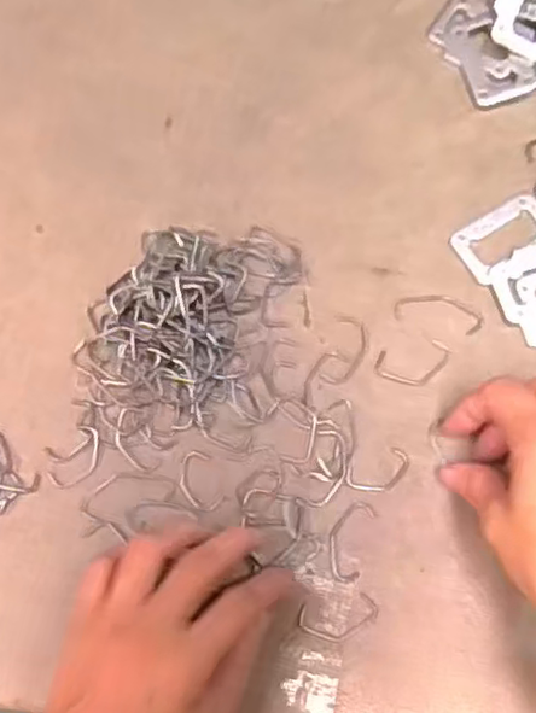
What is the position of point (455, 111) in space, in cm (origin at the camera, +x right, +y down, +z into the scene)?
(10.1, -13.0, 45.2)

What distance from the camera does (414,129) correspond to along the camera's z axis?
45.0 centimetres

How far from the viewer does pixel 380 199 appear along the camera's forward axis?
438 millimetres

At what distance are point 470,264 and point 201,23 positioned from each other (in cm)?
21.1

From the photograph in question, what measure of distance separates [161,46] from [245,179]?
0.100 m

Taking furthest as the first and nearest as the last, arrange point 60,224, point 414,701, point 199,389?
point 60,224
point 199,389
point 414,701

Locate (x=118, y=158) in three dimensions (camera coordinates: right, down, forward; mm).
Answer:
(-81, -105, 447)

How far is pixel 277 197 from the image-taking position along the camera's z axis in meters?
0.441

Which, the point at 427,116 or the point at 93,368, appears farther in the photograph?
the point at 427,116

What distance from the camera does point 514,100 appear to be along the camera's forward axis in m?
0.455

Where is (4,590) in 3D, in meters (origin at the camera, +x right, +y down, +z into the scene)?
(-0.124, 0.110, 0.361)

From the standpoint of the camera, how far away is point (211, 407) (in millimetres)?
391

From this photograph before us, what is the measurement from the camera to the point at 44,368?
40.1 centimetres

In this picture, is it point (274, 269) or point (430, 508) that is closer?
point (430, 508)

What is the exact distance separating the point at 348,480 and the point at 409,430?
41mm

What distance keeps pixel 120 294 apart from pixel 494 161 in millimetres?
212

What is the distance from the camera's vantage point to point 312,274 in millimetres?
420

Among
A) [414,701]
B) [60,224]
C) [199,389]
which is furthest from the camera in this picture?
[60,224]

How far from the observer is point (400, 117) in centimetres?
45.3

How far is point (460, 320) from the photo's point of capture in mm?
414

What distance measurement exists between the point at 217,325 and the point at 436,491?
13.6cm

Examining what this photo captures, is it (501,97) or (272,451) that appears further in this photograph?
(501,97)

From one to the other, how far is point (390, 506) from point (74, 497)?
0.502 ft
